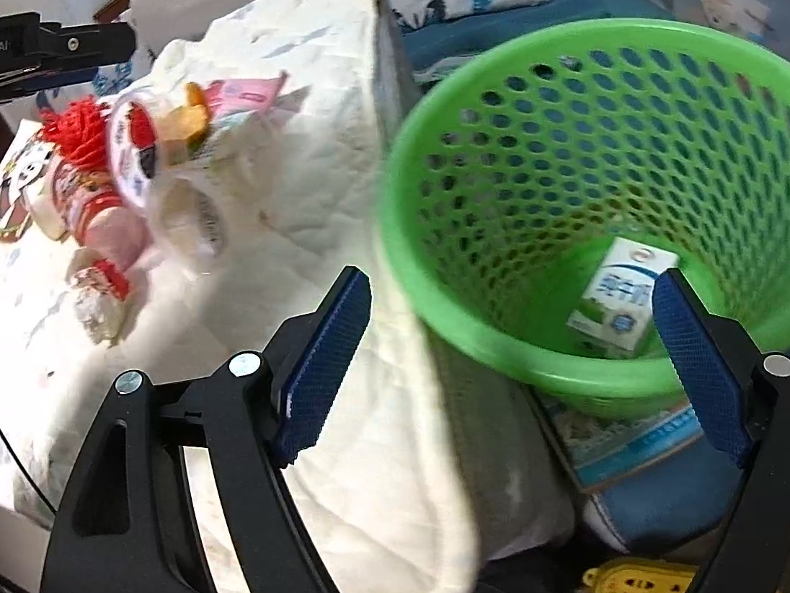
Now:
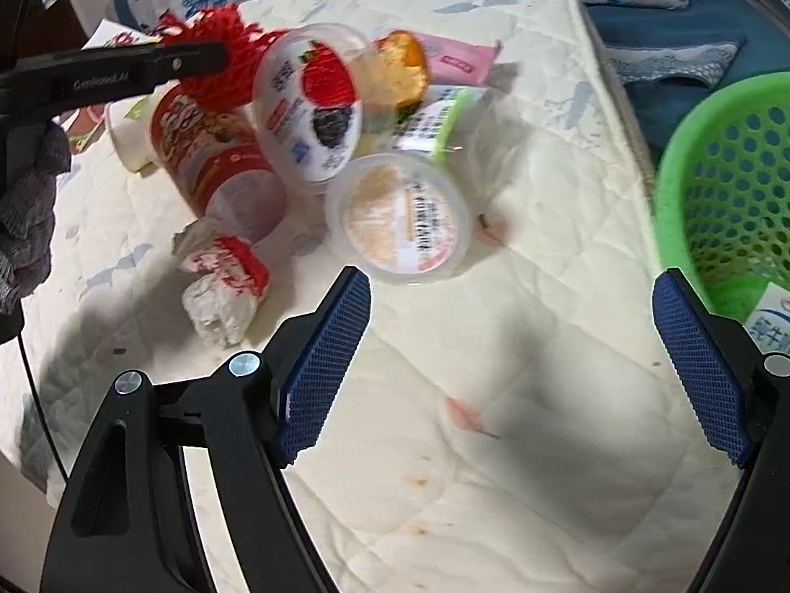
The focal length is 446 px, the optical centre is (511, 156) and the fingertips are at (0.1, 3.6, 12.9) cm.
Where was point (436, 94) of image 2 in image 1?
[219, 124]
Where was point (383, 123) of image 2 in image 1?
[181, 153]
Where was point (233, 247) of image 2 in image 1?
[100, 265]
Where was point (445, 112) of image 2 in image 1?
[223, 136]
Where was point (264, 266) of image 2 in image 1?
[125, 277]
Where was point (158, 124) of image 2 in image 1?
[54, 190]
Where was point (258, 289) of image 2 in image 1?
[120, 294]
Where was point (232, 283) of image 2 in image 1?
[97, 288]
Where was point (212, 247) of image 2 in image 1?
[86, 267]
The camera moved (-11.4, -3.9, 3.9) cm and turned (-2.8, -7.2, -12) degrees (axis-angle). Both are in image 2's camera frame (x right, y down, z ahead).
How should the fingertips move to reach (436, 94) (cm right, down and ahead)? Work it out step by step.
Match in image 1: (219, 124)
Lens distortion: too large to triangulate
Estimated depth: about 23.8 cm
Right of the camera = (x - centre x) * depth / focal length = (436 - 511) * 23.8 / 446 = -4.0 cm
Down from the camera = (y - centre y) * depth / focal length = (94 - 156) * 23.8 / 446 = -3.3 cm
Offset = (right, down, depth) - fingertips = (-4.0, -3.3, 23.8) - (0.1, 3.6, 12.9) = (-4.1, -6.9, 10.9) cm
Between the fingers? no
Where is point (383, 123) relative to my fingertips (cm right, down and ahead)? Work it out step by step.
Match in image 1: (181, 153)
Lens distortion: too large to triangulate
Estimated depth: about 20.8 cm
Right of the camera: about -6.2 cm
Down from the camera: about -1.6 cm
Offset = (right, down, depth) - fingertips = (-6.2, -1.6, 20.8) - (0.1, 3.6, 12.9) = (-6.3, -5.2, 7.9) cm
Between the fingers? no
